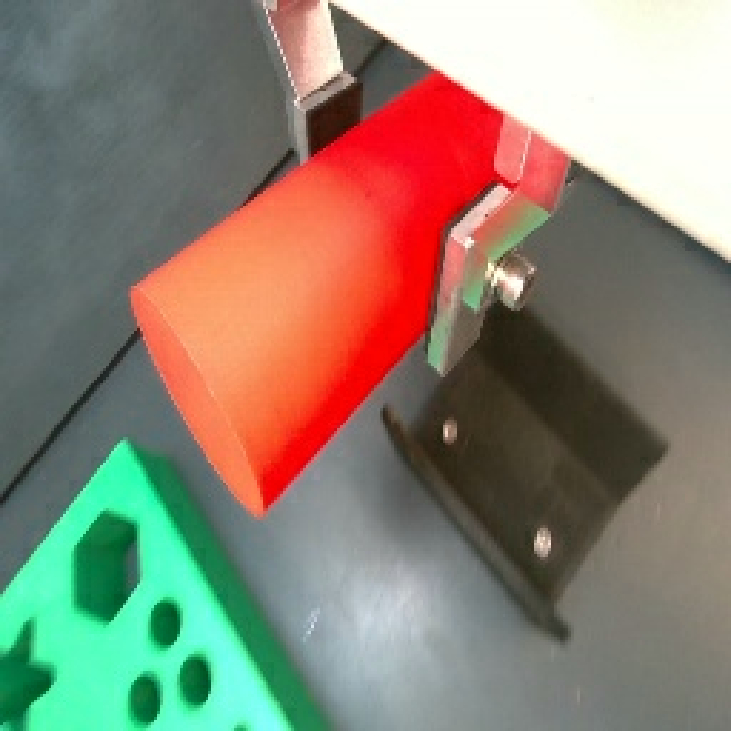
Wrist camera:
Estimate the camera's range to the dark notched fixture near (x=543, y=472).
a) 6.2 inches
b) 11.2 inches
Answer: b
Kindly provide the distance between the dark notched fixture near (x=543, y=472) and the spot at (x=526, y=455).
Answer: 0.5 inches
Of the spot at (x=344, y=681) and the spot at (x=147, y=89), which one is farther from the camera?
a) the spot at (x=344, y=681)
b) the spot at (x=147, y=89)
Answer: b
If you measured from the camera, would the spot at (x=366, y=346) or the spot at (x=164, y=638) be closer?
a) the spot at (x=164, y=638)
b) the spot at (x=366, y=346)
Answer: b
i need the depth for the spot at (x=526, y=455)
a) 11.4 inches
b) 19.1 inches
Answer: a
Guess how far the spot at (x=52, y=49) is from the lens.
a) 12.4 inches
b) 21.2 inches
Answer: a
